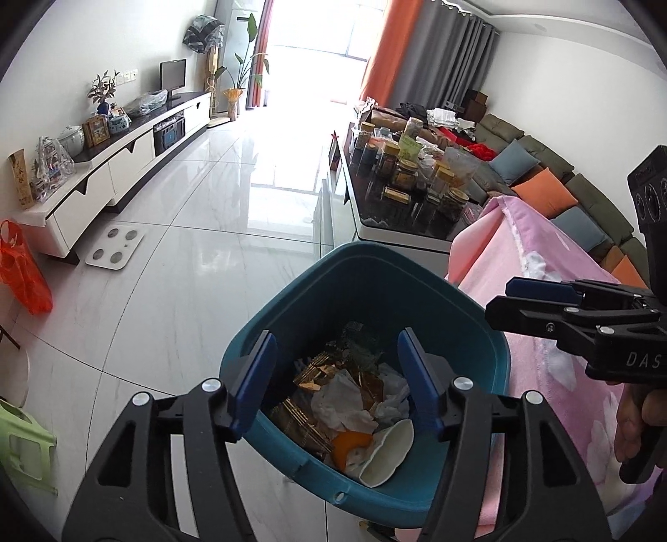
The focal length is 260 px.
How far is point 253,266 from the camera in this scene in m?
1.032

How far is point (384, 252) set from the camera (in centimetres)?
22.6

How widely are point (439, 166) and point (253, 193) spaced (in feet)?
3.434

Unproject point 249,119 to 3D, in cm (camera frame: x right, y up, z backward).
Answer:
(-98.1, 169.0, -243.5)

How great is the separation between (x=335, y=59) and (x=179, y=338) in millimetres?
4022

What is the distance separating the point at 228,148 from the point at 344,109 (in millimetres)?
2310

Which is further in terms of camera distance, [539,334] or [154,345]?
[154,345]

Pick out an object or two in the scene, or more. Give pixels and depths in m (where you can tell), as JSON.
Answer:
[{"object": "low table", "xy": [400, 225], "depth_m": 0.750}, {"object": "white TV cabinet", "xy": [125, 167]}, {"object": "teal trash bin", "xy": [359, 288]}, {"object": "pink blanket", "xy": [538, 259]}, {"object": "orange bag", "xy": [25, 267]}, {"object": "scale", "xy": [115, 250]}]

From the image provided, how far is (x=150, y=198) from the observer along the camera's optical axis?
3.847 feet

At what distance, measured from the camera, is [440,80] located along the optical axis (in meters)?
2.467

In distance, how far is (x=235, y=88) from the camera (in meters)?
2.104

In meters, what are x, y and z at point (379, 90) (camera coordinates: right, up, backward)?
(0.558, 2.277, -2.657)

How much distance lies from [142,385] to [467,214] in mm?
1291

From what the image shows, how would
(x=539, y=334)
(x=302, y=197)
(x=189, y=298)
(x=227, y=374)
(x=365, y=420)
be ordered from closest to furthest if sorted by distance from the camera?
(x=227, y=374) < (x=539, y=334) < (x=365, y=420) < (x=189, y=298) < (x=302, y=197)

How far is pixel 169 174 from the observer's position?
137.6 centimetres

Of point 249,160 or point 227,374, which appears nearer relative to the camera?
point 227,374

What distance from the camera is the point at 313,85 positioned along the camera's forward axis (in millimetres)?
3177

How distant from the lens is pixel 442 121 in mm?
2223
